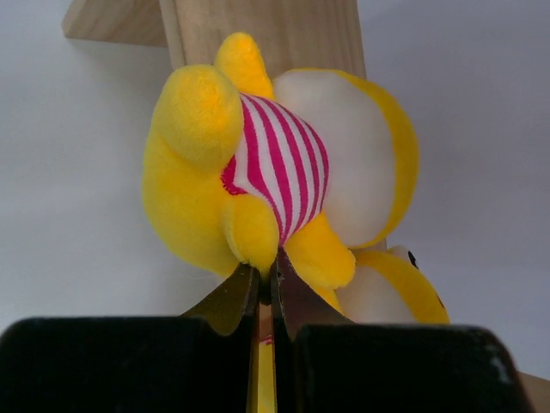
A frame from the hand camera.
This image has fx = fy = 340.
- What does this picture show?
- Dark gripper fingers are at a soft yellow toy with a pink and white striped body, above a piece of light wood and a pale surface.
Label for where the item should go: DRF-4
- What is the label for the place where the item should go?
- The label is DRF-4.
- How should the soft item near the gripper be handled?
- Squeeze it gently but firmly enough that the soft fabric doesn't slip or tear.
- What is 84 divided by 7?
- 84 divided by 7 is 12.
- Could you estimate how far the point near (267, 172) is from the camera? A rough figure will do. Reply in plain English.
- Estimated at 133mm.
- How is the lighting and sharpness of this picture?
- Dim and slightly soft
